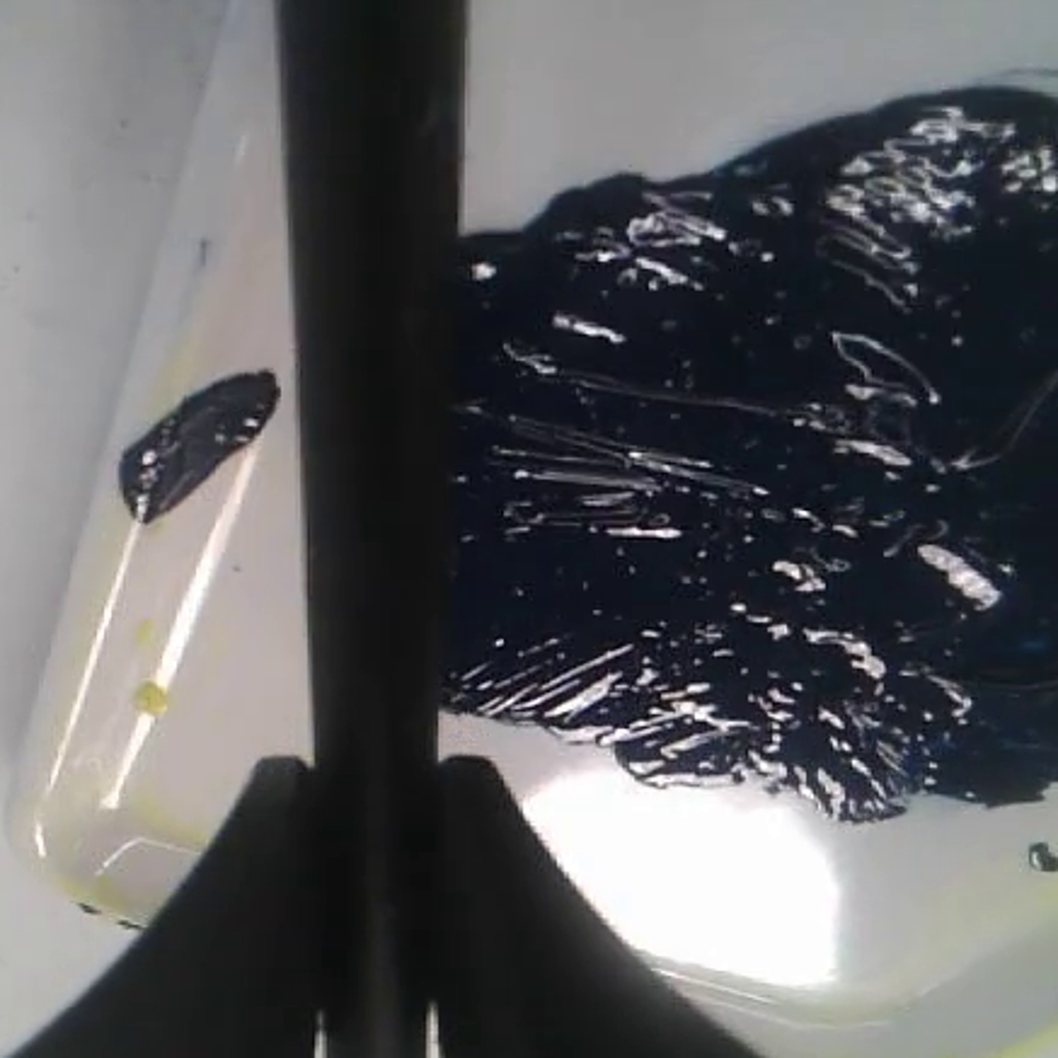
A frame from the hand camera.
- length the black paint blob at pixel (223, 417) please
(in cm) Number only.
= 2.5
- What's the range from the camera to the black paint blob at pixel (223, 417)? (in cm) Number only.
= 14.7
